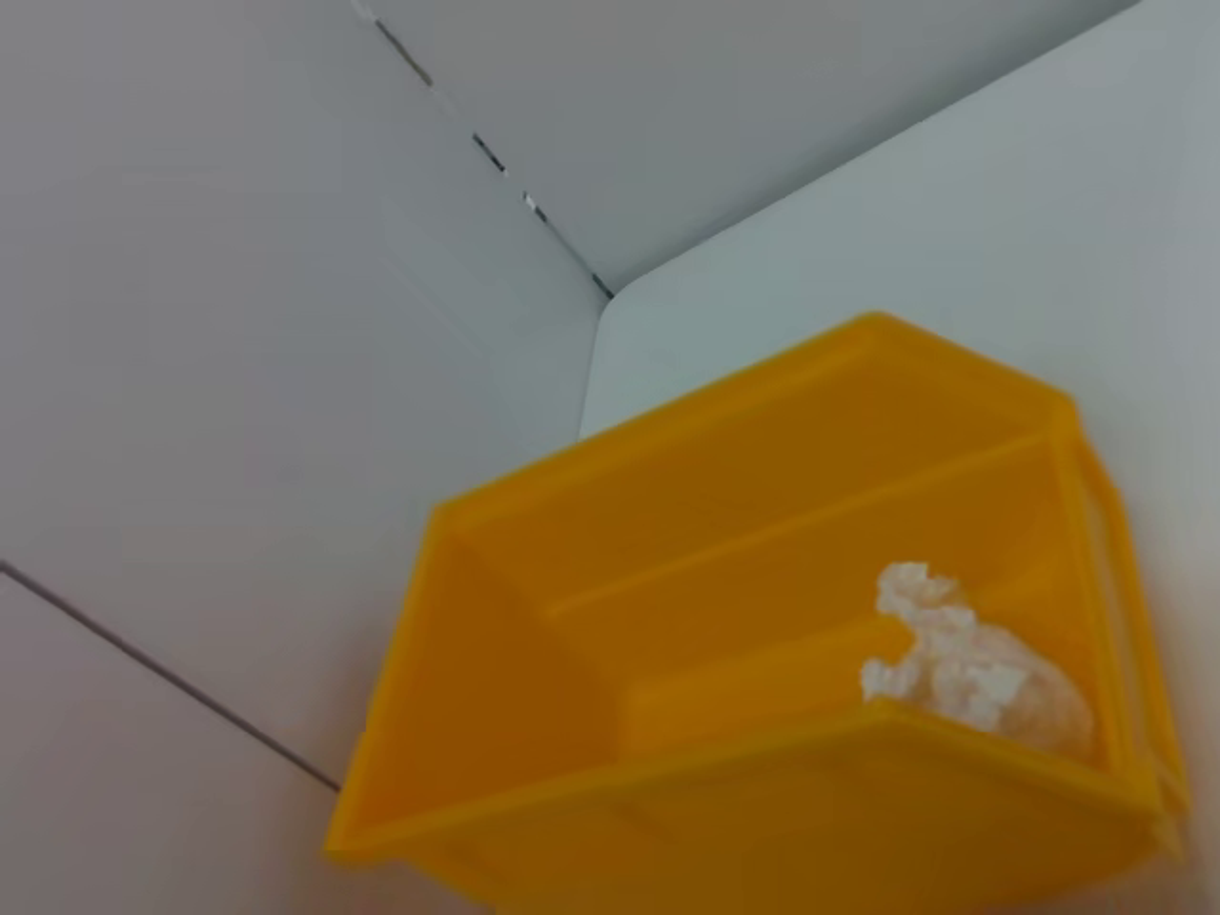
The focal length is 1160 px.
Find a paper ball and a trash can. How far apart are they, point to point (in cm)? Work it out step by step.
Paper ball: at (973, 658), depth ≈ 31.3 cm
Trash can: at (630, 801), depth ≈ 29.1 cm
Difference in the image plane ≈ 9.8 cm
Depth difference = 31.3 − 29.1 = 2.2 cm
Total distance = √(difference in the image plane² + depth difference²) = √(9.8² + 2.2²) = 10.0 cm
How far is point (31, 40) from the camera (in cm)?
42.4
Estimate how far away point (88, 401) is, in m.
0.387
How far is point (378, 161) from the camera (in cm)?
57.8
